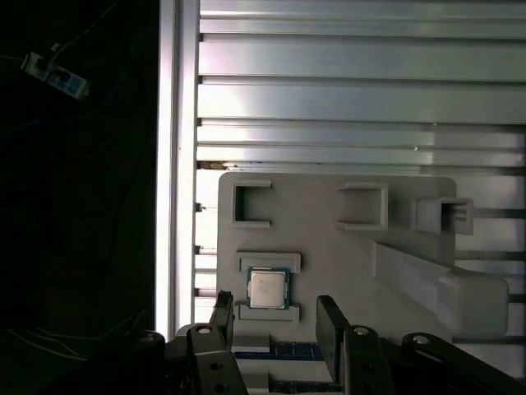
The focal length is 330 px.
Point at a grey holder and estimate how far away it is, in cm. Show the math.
Location: (437, 216)
Endpoints: (412, 216), (472, 216)
Size in pixels = 472 - 412 = 60 px
True size ≈ 4.8 cm
Distance from the camera = focal length * true size / size in pixels = 330 * 4.8 / 60 = 26.4 cm
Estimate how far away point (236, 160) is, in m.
0.306
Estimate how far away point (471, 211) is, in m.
0.257
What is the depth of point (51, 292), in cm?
116.3
